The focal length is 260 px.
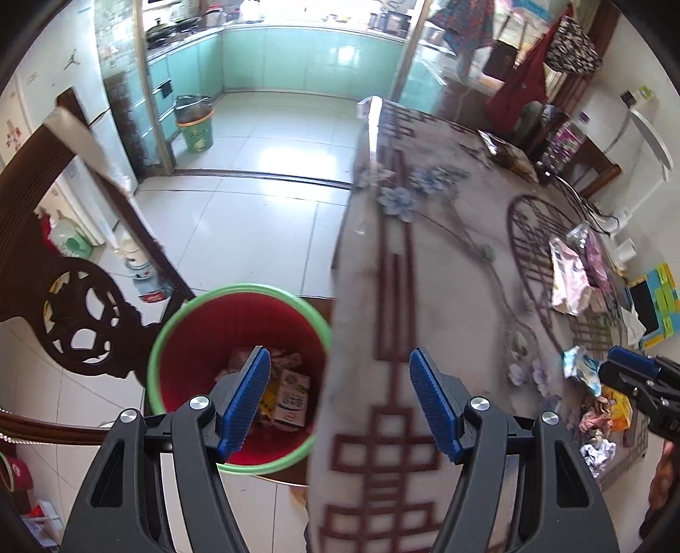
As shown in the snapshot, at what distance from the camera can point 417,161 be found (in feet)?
1.304

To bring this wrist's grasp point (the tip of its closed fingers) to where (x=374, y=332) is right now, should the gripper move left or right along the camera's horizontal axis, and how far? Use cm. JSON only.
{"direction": "right", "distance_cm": 3.3}

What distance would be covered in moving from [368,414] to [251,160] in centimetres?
160.5

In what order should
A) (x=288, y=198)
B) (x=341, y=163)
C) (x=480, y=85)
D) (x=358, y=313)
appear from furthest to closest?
(x=341, y=163), (x=288, y=198), (x=480, y=85), (x=358, y=313)

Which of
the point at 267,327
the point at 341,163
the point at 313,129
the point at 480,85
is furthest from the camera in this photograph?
the point at 313,129

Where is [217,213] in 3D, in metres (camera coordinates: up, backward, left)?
(0.372, -1.192, 0.626)

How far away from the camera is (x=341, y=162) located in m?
1.509

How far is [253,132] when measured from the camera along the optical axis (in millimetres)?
1566

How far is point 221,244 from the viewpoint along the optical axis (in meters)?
1.114

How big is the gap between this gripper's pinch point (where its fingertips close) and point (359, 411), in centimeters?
11.0

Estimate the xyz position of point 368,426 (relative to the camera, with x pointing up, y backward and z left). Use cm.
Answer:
(-12.2, -20.4, -2.4)

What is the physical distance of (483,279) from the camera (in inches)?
11.83

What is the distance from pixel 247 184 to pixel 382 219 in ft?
4.080

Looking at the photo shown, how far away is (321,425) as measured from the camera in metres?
0.219

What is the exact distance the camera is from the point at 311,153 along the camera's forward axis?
1.512 m

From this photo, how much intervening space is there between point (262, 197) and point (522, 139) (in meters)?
1.369

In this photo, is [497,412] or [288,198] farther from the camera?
[288,198]

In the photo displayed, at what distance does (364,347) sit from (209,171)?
1.554 metres

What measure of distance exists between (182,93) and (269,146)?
928mm

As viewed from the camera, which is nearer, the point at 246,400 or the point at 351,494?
the point at 246,400

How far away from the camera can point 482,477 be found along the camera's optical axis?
0.144 feet

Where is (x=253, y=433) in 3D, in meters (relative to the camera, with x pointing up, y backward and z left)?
(-0.241, -0.362, 0.142)

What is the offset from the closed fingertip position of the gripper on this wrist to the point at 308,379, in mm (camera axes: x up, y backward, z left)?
(-118, -278, 53)

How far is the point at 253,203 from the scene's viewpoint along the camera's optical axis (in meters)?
1.251

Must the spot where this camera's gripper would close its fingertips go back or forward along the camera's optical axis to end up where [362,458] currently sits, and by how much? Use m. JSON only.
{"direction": "forward", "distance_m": 0.059}

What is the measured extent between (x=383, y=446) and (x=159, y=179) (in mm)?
1788
